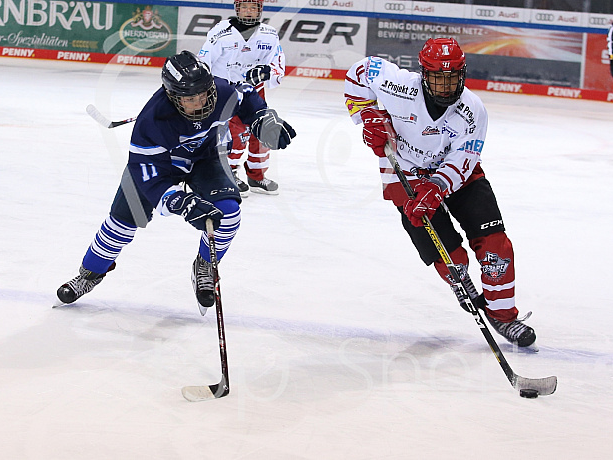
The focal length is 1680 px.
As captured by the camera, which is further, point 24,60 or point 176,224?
point 24,60

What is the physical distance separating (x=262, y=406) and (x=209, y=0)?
19.7 m

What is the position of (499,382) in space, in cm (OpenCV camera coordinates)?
(62, 49, 537)

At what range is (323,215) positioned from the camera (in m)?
9.74

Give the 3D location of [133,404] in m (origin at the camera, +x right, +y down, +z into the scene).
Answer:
(-0.49, 0.49, 4.75)

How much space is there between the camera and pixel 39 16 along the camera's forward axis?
79.6 feet

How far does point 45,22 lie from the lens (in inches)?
959

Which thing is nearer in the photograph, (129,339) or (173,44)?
(129,339)

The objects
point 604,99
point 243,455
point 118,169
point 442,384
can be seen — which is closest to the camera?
point 243,455

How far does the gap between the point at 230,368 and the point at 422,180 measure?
131cm

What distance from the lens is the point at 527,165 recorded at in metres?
13.4

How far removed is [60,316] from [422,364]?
1.41 meters

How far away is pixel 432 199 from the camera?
18.9ft

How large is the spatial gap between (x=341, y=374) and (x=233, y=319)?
3.24 feet

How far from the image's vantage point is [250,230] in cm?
894

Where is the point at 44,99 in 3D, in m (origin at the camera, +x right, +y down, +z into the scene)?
(-2.64, -1.31, 16.92)

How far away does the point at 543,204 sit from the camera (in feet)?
35.4

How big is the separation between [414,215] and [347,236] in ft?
9.95

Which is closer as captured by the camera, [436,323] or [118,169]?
[436,323]

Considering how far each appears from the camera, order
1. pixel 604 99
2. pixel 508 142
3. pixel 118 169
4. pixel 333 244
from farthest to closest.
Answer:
pixel 604 99, pixel 508 142, pixel 118 169, pixel 333 244

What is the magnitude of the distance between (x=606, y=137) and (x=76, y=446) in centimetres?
1302

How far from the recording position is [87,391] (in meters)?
4.90

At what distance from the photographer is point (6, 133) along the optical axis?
1313 centimetres
